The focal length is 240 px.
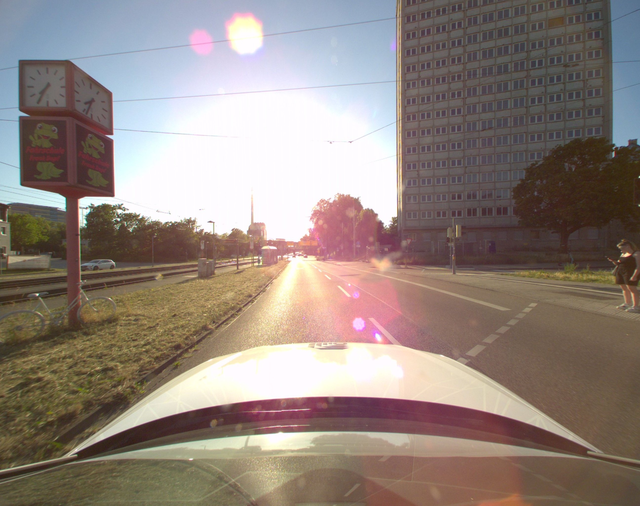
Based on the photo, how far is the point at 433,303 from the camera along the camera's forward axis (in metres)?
6.81

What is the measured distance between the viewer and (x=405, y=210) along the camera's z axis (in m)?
40.4

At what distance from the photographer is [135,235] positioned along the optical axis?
61090mm

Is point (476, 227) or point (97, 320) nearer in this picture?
point (97, 320)

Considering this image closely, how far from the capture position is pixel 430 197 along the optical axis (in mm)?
43698

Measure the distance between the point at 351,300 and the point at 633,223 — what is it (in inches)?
1418

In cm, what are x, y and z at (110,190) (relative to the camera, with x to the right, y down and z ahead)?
(-489, -138, 548)

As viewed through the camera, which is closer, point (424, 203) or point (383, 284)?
point (383, 284)

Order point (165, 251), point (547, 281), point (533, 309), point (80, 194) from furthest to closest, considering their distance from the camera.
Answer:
point (165, 251)
point (547, 281)
point (533, 309)
point (80, 194)

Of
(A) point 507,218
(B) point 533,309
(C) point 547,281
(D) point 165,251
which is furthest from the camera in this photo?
(D) point 165,251

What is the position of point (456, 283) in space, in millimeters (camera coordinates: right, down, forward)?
(5673, 1355, 10265)

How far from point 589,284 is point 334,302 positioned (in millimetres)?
9493

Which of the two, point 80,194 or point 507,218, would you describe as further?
point 507,218

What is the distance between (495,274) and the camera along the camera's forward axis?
14.2m

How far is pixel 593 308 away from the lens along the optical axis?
5645mm

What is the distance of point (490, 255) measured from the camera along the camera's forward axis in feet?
76.9

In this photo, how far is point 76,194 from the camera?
5.09 metres

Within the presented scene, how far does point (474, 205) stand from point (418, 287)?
35663mm

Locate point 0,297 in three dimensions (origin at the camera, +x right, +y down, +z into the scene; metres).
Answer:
(-13.80, 1.93, 10.20)

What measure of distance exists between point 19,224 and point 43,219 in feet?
68.4

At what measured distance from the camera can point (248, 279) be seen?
14.4 m

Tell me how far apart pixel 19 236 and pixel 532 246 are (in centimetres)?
11184

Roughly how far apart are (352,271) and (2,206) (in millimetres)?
82259
